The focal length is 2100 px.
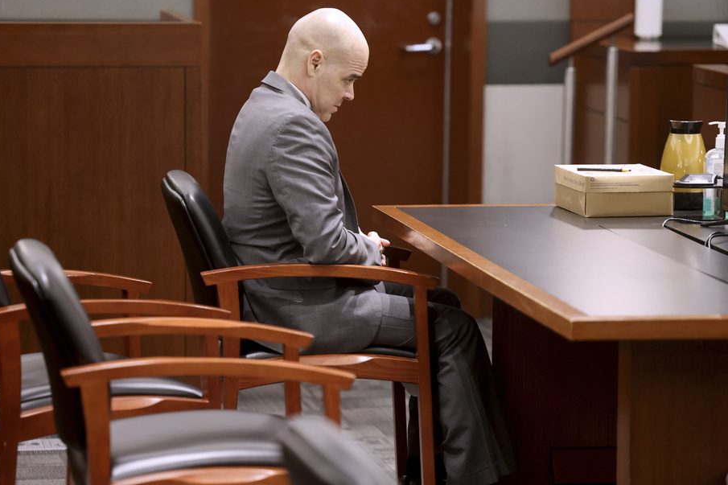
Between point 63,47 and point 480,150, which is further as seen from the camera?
point 480,150

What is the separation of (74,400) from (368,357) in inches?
63.8

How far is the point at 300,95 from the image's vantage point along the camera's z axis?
16.8ft

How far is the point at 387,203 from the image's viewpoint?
32.2ft

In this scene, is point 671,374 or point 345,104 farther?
point 345,104

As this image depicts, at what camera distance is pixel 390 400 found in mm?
7433

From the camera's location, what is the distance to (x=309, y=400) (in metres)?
7.38

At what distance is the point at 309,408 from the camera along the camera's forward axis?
7.14m

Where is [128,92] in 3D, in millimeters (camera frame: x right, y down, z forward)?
(-773, -494, 6888)

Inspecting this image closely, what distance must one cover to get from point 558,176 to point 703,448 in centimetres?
195

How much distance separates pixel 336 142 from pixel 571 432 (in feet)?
15.2

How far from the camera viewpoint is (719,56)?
826 centimetres

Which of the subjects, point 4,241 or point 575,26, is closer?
point 4,241

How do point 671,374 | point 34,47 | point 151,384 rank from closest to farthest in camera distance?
point 671,374, point 151,384, point 34,47

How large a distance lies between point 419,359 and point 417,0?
4.97m

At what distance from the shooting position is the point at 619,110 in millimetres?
8826

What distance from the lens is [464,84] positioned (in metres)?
9.47

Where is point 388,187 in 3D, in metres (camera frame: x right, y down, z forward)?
(0.11, -0.26, 9.80)

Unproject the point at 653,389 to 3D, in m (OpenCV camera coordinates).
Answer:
(0.49, 0.25, 3.58)

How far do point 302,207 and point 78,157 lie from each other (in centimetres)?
231

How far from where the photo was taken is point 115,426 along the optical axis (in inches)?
142

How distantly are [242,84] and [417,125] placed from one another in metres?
0.95

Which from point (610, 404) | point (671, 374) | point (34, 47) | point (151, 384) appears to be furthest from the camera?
point (34, 47)
